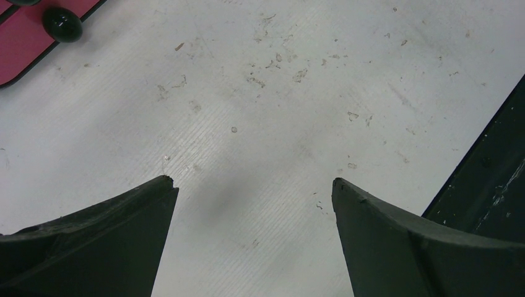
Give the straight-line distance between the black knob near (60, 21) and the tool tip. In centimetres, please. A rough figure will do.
24
